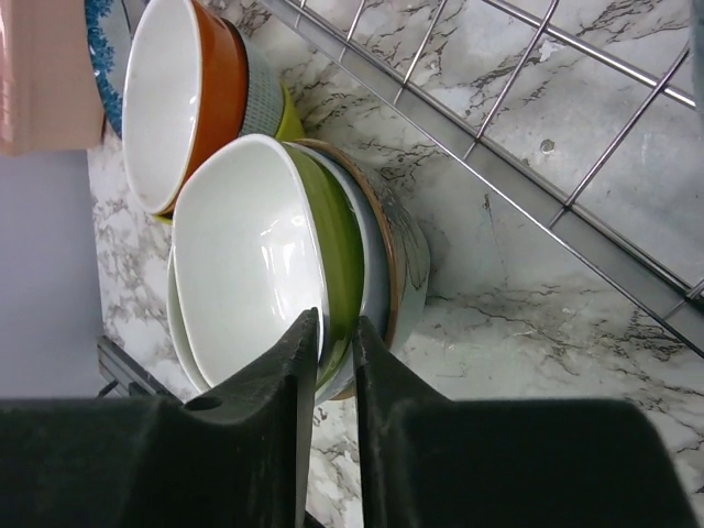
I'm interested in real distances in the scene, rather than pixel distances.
How distant is the point at 136,352 from the point at 407,312?

around 57.1cm

I want the depth gap: how far behind the point at 476,198 is the point at 136,352?

around 41.9cm

Compute the depth of the point at 228,470 in camera coordinates.

around 5.1cm

